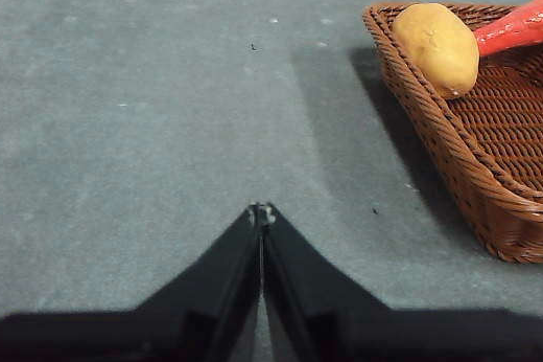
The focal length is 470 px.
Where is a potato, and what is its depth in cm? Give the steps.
Pixel: (438, 43)
Endpoints: (407, 7), (473, 83)
Size in pixels = sqrt((473 - 407)^2 + (83 - 7)^2) = 101 px
Physical size ≈ 8.5 cm
Depth = focal length * physical size / size in pixels = 470 * 8.5 / 101 = 39.6 cm
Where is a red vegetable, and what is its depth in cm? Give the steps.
Pixel: (540, 20)
Endpoints: (516, 7), (527, 44)
Size in pixels = sqrt((527 - 516)^2 + (44 - 7)^2) = 39 px
Physical size ≈ 3.5 cm
Depth = focal length * physical size / size in pixels = 470 * 3.5 / 39 = 42.2 cm
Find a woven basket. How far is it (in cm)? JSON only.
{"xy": [508, 143], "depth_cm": 35.4}
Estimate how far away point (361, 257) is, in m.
0.272
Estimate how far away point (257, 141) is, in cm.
36.0
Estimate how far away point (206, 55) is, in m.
0.477
